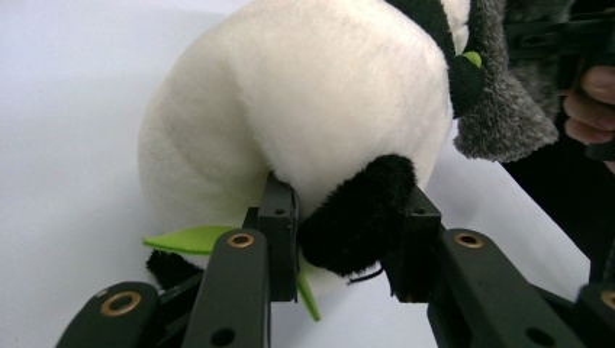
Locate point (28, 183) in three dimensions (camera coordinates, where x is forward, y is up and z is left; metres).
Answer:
(0.137, -0.004, 0.122)

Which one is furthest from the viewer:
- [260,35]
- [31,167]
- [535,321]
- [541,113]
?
[541,113]

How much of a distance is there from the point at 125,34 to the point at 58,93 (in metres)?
0.074

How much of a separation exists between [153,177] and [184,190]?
0.050ft

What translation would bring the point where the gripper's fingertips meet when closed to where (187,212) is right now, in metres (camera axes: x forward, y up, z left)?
(0.013, -0.008, 0.058)

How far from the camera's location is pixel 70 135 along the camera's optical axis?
15.8cm

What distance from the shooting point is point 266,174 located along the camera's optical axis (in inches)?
4.10

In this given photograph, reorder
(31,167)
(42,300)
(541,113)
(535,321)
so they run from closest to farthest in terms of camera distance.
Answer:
(535,321)
(42,300)
(31,167)
(541,113)

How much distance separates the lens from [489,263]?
0.205 feet

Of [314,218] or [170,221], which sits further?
[170,221]

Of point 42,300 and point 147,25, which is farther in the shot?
point 147,25

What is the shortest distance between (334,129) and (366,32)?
0.037m

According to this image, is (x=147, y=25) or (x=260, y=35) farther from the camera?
(x=147, y=25)

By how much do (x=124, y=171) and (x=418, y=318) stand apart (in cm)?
20.3

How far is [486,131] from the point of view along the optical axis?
231mm

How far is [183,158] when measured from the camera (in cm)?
10.8

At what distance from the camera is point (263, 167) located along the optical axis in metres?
0.101

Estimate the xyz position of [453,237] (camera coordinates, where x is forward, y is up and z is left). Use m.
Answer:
(0.071, -0.014, -0.033)

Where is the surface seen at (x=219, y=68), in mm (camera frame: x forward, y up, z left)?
(87, 29, 24)

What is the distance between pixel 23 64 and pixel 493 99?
287mm

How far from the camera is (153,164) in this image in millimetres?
118

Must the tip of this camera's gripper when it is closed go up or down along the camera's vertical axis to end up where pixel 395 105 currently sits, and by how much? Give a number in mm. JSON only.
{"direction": "up", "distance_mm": 30}

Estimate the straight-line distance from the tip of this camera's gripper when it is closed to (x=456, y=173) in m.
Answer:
0.301

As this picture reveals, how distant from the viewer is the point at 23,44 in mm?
172

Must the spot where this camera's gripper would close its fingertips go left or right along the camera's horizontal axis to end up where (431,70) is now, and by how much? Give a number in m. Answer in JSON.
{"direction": "right", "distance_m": 0.034}

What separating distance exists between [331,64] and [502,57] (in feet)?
0.583

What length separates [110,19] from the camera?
21.7cm
